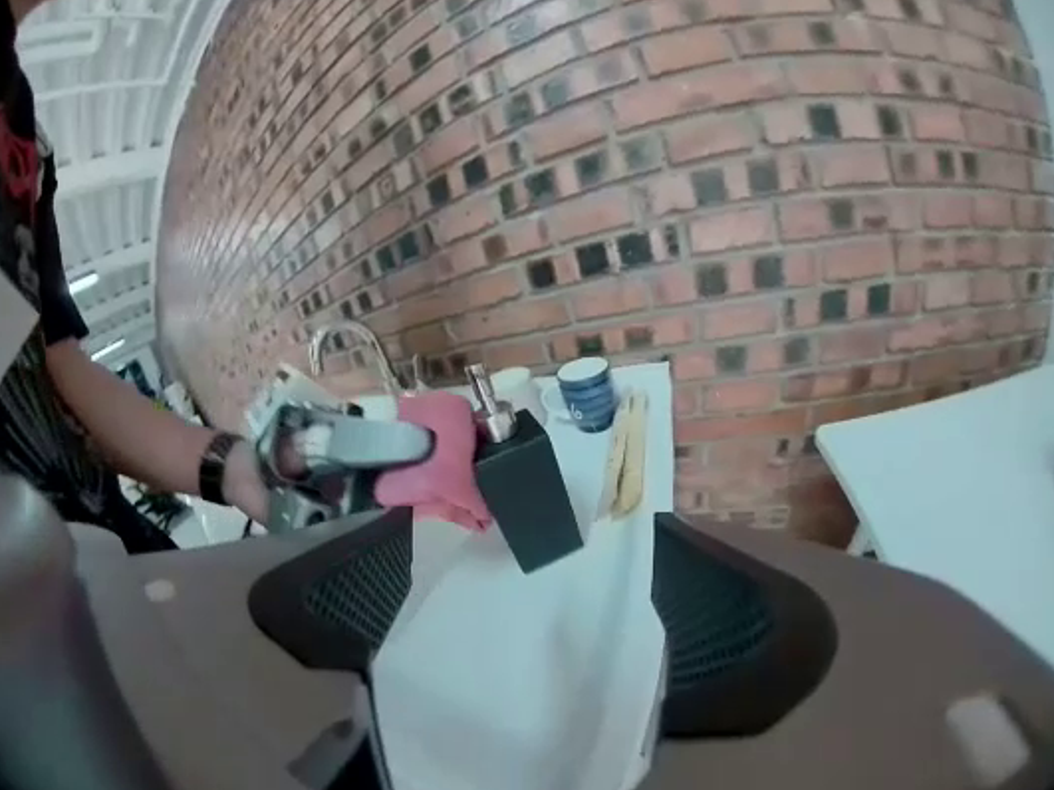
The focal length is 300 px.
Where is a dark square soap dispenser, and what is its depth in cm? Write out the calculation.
Position in the image: (530, 493)
Edge pixels: (477, 477), (554, 451)
Apparent size = √((554 - 477)² + (477 - 451)²) = 81 px
Real size ≈ 5.9 cm
Distance = focal length × real size / apparent size = 300 × 5.9 / 81 = 21.9 cm
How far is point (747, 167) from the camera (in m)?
0.286
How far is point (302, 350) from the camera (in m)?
0.825
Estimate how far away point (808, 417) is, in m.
0.377
